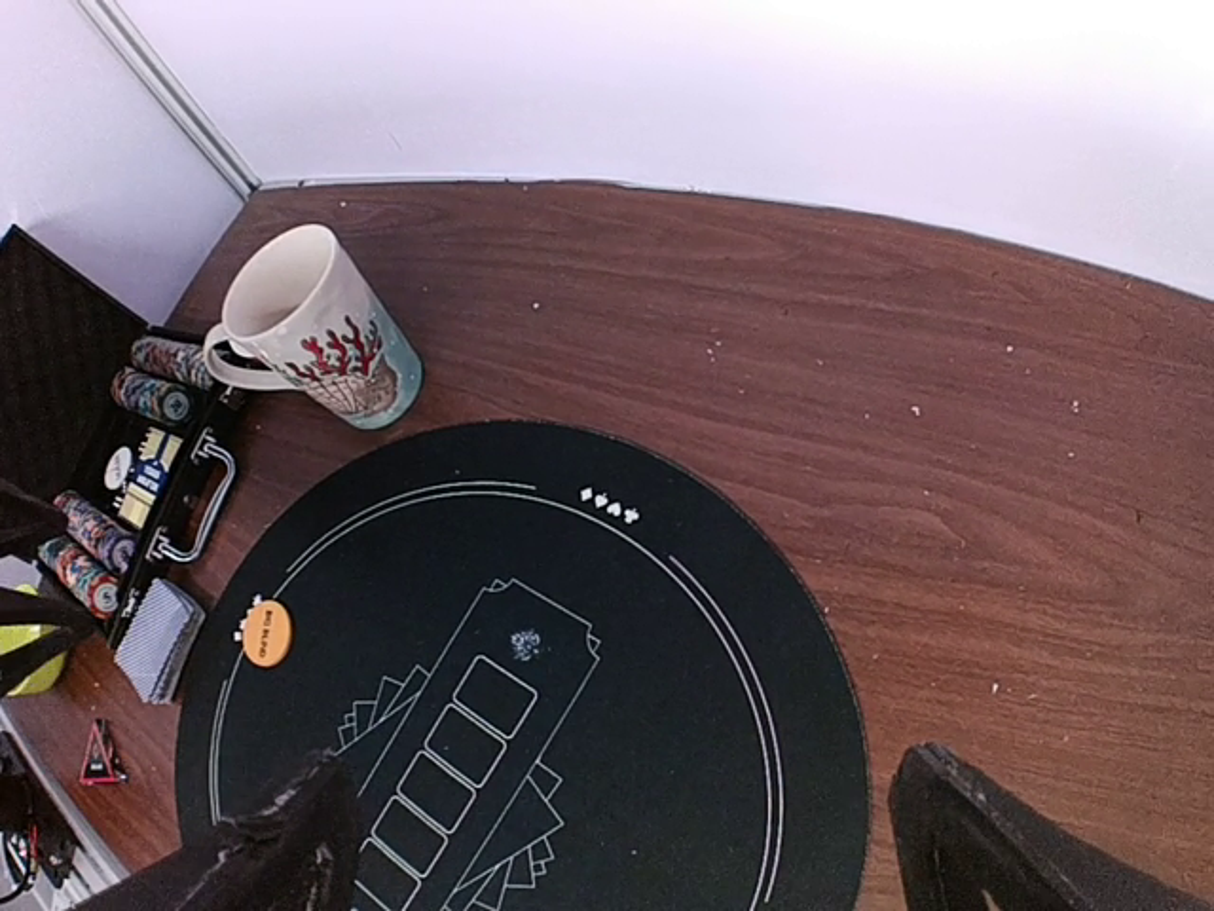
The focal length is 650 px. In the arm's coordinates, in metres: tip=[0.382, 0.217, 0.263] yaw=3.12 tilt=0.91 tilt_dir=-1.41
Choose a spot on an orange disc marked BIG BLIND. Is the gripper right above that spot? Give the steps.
Orange disc marked BIG BLIND: at (268, 627)
Going straight down, the gripper lands at: (735, 767)
Offset right in the picture: about -0.320 m
Offset up in the picture: about 0.084 m
Picture right, in the arm's axes = (cos(yaw), sin(yaw)) = (cos(3.12), sin(3.12)) = (-1.000, 0.022)
Picture up, in the arm's axes = (-sin(yaw), cos(yaw)) = (-0.022, -1.000)
Move = offset right * picture right + offset up * picture up = -0.320 * (-1.000, 0.022) + 0.084 * (-0.022, -1.000) = (0.318, -0.091) m
New position = tip + move = (0.382, 0.217) + (0.318, -0.091) = (0.700, 0.126) m
Distance to move = sqrt(0.318^2 + (-0.091)^2) = 0.331 m
Lined up (within 0.02 m)? 0.331 >= 0.02, so no
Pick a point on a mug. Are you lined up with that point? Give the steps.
Mug: at (300, 312)
Going straight down, the gripper lands at: (735, 767)
Offset right in the picture: about -0.217 m
Offset up in the picture: about 0.238 m
Picture right, in the arm's axes = (cos(yaw), sin(yaw)) = (cos(3.12), sin(3.12)) = (-1.000, 0.022)
Picture up, in the arm's axes = (-sin(yaw), cos(yaw)) = (-0.022, -1.000)
Move = offset right * picture right + offset up * picture up = -0.217 * (-1.000, 0.022) + 0.238 * (-0.022, -1.000) = (0.212, -0.243) m
New position = tip + move = (0.382, 0.217) + (0.212, -0.243) = (0.594, -0.026) m
Distance to move = sqrt(0.212^2 + (-0.243)^2) = 0.322 m
Lined up (within 0.02 m)? 0.322 >= 0.02, so no
